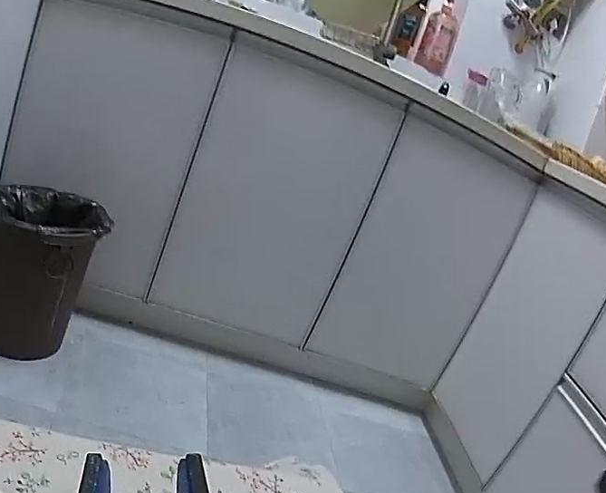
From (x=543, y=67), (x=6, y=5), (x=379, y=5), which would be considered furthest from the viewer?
(x=543, y=67)

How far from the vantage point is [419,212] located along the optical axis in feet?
4.34

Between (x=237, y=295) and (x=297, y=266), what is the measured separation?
159 millimetres

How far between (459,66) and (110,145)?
1.21 meters

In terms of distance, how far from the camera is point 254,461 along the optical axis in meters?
1.06

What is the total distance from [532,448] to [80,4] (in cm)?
131.6

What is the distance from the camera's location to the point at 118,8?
104.9cm

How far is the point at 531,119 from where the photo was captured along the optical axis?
1.73 m

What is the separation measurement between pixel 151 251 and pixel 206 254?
127 mm

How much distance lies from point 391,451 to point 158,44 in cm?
107.7

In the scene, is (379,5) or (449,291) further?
(379,5)

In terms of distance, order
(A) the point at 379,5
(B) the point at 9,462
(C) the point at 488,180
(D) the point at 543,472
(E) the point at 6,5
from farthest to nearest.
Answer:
1. (A) the point at 379,5
2. (C) the point at 488,180
3. (D) the point at 543,472
4. (E) the point at 6,5
5. (B) the point at 9,462

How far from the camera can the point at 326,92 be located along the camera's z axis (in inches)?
46.87

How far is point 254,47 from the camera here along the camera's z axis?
1.13 metres

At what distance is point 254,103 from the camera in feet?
3.84

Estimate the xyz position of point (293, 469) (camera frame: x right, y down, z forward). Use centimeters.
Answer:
(-0.3, 27.5, 66.0)

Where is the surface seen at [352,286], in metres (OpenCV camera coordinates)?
(0.122, 0.095, 1.363)

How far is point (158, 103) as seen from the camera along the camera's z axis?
1133mm

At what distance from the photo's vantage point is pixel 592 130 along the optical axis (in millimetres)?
1586

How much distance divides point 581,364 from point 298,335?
2.273 feet

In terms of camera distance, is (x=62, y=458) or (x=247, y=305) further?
(x=247, y=305)

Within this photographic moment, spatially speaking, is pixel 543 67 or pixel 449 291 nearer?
pixel 449 291

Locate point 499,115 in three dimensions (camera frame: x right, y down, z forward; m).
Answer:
(0.623, -0.411, 1.631)
